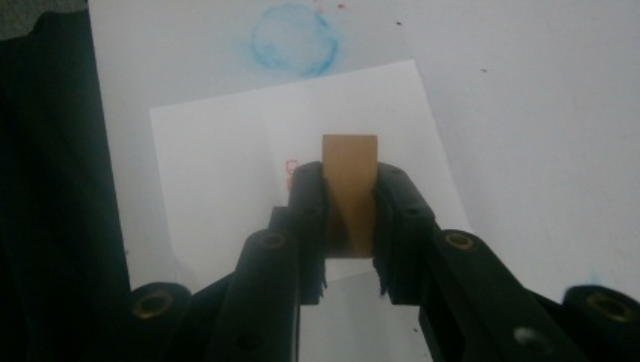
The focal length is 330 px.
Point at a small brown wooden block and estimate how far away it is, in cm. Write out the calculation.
Location: (349, 151)
Endpoints: (350, 136), (350, 257)
Apparent span = 257 - 136 = 121 px
Real span ≈ 3.5 cm
Depth = focal length * real span / apparent span = 330 * 3.5 / 121 = 9.5 cm
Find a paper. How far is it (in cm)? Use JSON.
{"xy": [234, 139], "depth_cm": 17.1}
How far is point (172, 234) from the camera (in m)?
0.16
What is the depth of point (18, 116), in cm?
16.4
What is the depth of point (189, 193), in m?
0.16
